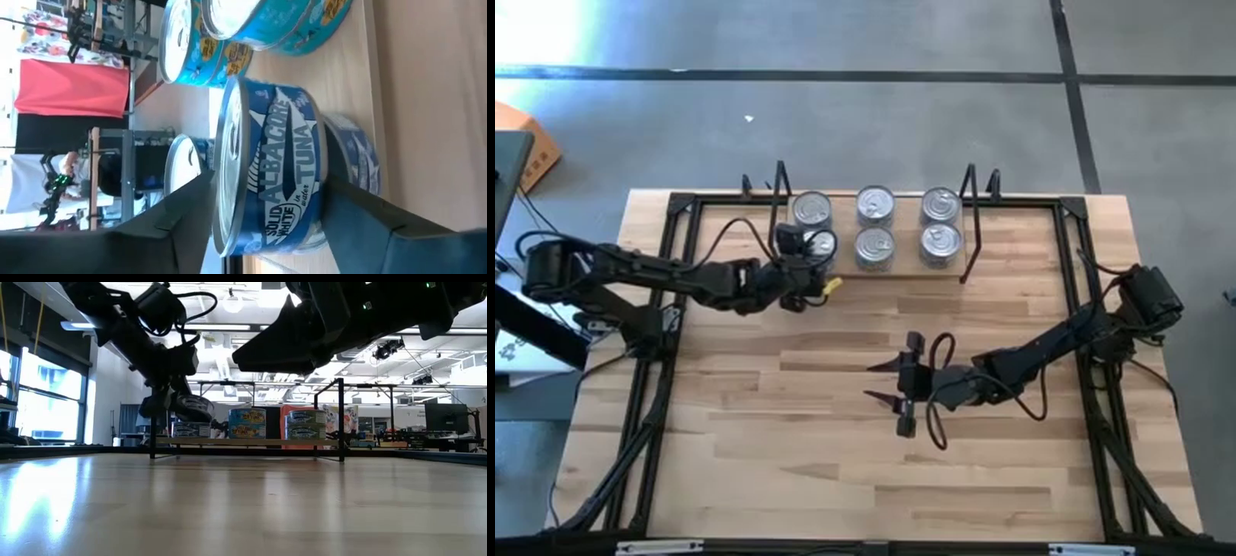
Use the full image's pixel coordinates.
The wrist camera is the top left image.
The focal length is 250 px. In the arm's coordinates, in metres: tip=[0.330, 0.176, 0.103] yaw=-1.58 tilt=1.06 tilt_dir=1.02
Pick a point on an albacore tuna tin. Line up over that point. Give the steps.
Albacore tuna tin: at (268, 171)
Spot straight below the gripper: (268, 182)
Gap right in the image ≈ 0.022 m
Gap up in the image ≈ 0.005 m
Image right, in the arm's axes = (cos(yaw), sin(yaw)) = (cos(-1.58), sin(-1.58)) = (-0.009, -1.000)
Image up, in the arm's axes = (-sin(yaw), cos(yaw)) = (1.000, -0.009)
Move = gap right × image right + gap up × image up = 0.022 × (-0.009, -1.000) + 0.005 × (1.000, -0.009) = (0.005, -0.022) m
New position = tip + move = (0.330, 0.176) + (0.005, -0.022) = (0.335, 0.154) m
Distance to move = √(0.005² + (-0.022)²) = 0.023 m
Already lined up (within 0.02 m)? 0.023 ≥ 0.02, so no
